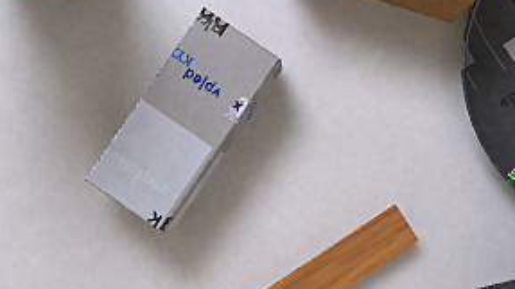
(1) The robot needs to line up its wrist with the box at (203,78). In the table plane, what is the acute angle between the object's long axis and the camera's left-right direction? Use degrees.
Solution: About 56 deg
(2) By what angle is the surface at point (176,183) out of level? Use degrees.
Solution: About 0 deg
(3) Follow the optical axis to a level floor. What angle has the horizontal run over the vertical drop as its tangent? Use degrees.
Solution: About 4 deg
